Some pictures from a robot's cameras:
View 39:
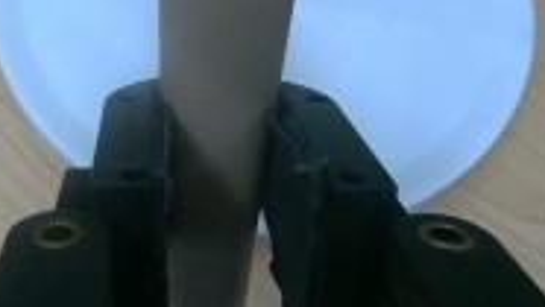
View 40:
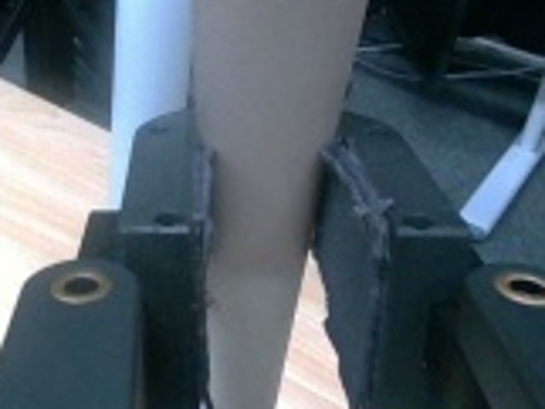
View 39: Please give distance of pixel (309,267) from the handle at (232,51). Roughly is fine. Somewhere around 3 centimetres.
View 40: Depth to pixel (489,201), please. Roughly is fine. 160 centimetres or so.
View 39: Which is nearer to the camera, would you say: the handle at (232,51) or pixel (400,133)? Closer: the handle at (232,51)
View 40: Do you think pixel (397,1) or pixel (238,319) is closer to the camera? Pretty sure it's pixel (238,319).
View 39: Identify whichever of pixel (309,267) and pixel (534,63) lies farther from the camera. Pixel (534,63).
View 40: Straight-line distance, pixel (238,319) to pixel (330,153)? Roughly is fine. Around 3 centimetres.
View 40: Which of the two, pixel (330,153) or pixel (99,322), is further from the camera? Pixel (330,153) sits farther back.
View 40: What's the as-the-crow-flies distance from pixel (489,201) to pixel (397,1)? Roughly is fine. roughly 78 centimetres
